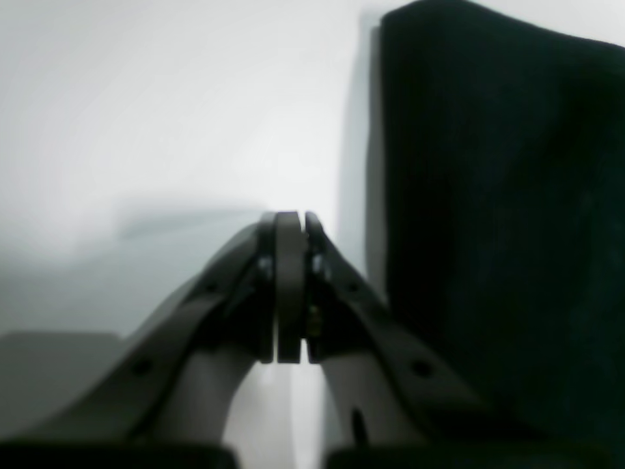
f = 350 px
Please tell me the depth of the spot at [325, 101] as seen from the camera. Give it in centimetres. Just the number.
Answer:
12.9
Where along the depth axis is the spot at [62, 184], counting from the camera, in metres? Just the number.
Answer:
0.107
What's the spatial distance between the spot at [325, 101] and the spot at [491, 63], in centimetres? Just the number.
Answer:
6.8
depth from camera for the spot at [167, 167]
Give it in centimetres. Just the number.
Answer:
11.5
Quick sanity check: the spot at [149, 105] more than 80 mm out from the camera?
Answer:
yes
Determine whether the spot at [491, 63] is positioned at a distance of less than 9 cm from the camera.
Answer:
no
